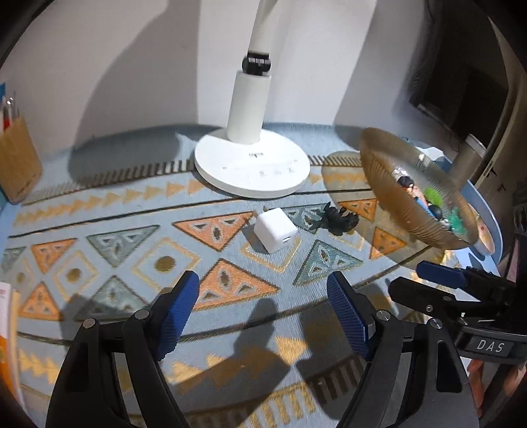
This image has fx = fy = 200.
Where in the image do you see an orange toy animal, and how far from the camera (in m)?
I don't see any orange toy animal in this image.
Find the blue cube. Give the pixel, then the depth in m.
I don't see the blue cube anywhere in the frame.
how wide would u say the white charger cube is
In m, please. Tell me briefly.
Maybe 0.03 m.
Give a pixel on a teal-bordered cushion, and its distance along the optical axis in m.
This photo doesn't show any teal-bordered cushion.
